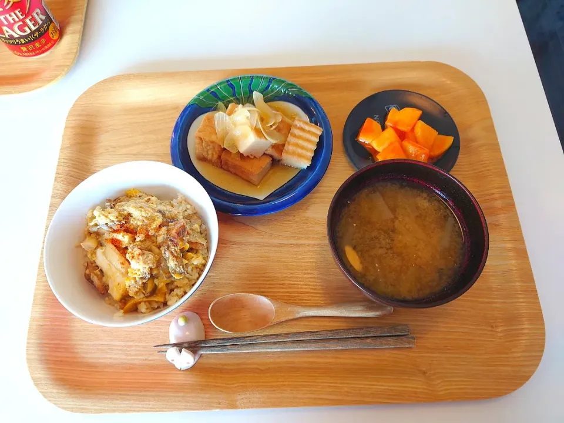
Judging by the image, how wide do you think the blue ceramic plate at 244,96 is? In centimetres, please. 14.8
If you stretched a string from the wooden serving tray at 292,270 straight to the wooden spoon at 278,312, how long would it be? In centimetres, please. 4.3
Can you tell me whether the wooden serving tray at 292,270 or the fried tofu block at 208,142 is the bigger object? wooden serving tray
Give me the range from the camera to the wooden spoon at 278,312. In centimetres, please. 44.7
